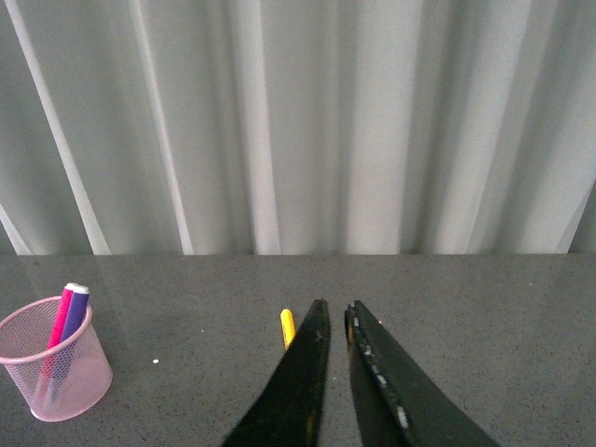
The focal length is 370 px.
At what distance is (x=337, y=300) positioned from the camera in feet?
1.759

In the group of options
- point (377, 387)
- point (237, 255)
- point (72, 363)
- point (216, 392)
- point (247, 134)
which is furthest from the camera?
point (237, 255)

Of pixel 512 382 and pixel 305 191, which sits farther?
pixel 305 191

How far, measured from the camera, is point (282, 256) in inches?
25.39

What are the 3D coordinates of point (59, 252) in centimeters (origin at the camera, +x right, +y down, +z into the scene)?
(-45.0, 4.7, 69.1)

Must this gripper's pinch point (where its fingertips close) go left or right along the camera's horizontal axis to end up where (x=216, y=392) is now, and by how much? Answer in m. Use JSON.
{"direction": "left", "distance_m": 0.098}

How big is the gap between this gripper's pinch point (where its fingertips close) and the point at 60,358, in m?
0.347

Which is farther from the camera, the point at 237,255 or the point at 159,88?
the point at 237,255

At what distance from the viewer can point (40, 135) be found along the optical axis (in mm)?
593

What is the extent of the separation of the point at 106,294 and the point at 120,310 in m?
0.053

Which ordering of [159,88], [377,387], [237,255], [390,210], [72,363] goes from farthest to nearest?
[237,255] → [390,210] → [159,88] → [72,363] → [377,387]

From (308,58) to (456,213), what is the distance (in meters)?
0.335

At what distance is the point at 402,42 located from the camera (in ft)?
1.557

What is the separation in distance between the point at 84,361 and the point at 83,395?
4.0 cm

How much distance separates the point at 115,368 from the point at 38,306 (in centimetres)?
11.1

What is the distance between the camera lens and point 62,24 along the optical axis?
1.583 ft

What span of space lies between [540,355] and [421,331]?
0.451 feet

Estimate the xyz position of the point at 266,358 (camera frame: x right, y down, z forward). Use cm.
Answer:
(-3.8, 15.6, 44.3)

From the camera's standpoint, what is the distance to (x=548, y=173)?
0.575 m

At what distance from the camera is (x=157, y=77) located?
49.6cm

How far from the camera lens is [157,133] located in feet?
1.801

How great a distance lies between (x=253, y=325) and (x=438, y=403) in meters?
0.451

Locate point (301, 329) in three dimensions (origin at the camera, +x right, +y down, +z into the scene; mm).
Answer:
(1, 23, 84)

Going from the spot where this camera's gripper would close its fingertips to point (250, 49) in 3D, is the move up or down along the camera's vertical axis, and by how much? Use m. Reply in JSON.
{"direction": "up", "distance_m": 0.259}

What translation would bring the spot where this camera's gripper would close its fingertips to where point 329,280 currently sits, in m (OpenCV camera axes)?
(0.040, 0.060, 0.478)

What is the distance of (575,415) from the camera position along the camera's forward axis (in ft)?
1.219

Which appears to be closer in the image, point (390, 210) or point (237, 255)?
point (390, 210)
